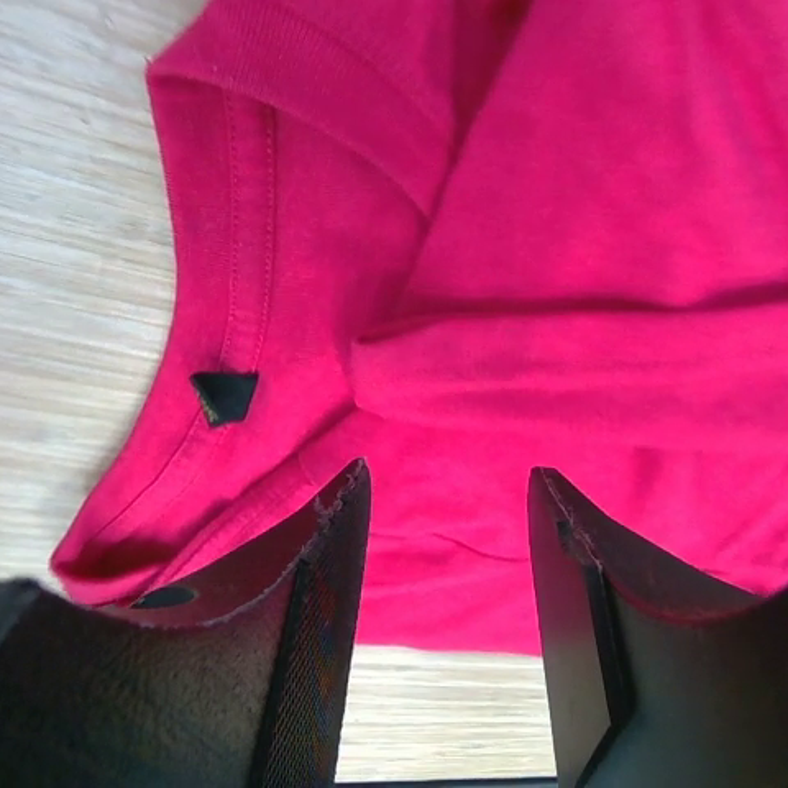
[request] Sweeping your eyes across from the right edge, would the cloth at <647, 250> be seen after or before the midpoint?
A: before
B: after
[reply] A
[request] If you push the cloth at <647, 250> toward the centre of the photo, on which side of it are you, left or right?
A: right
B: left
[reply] A
